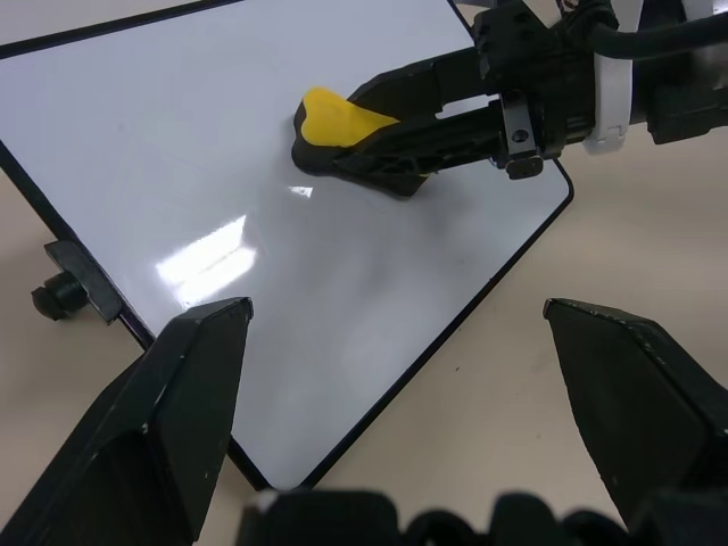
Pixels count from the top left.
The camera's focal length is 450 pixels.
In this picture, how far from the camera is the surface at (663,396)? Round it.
0.07 metres
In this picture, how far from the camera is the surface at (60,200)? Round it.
0.16 metres
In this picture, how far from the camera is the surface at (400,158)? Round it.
0.19 metres
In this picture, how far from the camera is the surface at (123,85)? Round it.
0.18 metres
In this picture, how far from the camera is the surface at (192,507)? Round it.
0.07 metres
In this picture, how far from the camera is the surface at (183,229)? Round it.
0.18 metres
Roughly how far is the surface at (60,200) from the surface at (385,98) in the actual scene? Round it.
0.13 metres
